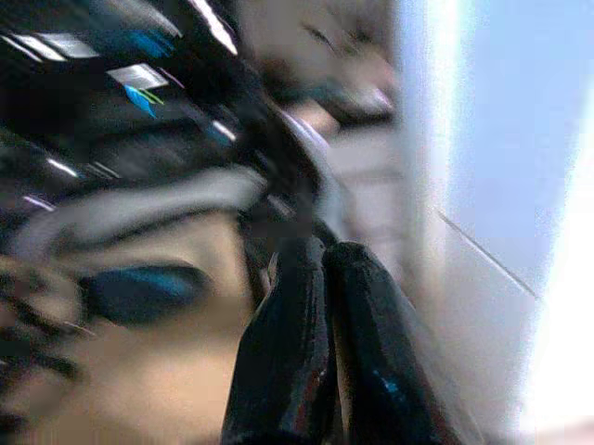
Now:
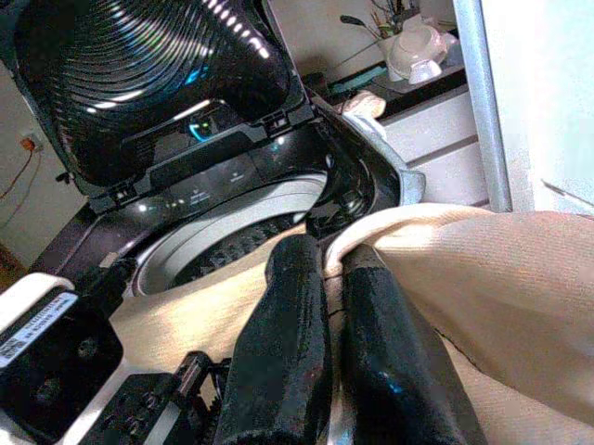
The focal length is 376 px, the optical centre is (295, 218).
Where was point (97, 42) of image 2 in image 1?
out of view
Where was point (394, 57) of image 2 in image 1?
[347, 76]
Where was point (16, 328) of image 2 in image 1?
out of view
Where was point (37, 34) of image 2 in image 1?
out of view
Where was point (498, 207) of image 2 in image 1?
[404, 231]
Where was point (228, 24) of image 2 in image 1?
out of view
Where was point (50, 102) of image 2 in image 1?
out of view
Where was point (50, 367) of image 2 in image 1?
out of view
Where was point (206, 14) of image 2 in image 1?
out of view
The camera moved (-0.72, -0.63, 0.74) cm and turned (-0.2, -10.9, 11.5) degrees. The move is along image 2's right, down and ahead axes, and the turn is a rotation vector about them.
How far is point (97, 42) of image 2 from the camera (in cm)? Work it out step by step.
In image 1: out of view, so can't triangulate
Estimated depth ≈ 57.4 cm
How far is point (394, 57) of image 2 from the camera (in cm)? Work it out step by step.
In image 1: (347, 76)
Lens distortion: small
Corrected for the turn = (347, 76) rotated by (0.2, 10.9, -11.5) degrees = (391, 54)
Parallax in x = 391 − 394 = -3 px, too small to triangulate
Estimated depth ≈ 95.2 cm
